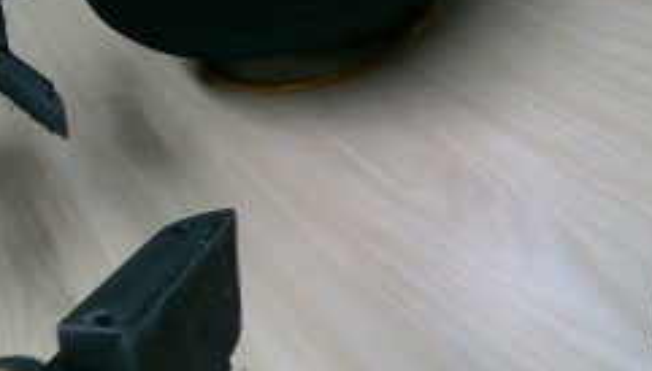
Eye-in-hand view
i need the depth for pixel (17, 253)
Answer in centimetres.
32.1 centimetres or so.

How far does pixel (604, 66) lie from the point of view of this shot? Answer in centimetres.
I'd estimate 27.8 centimetres.

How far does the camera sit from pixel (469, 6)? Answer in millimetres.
344 millimetres from the camera.

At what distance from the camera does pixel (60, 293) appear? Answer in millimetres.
About 291 millimetres from the camera.

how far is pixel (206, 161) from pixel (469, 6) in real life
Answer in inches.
About 6.9 inches.

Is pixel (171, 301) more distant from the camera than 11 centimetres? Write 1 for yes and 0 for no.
0

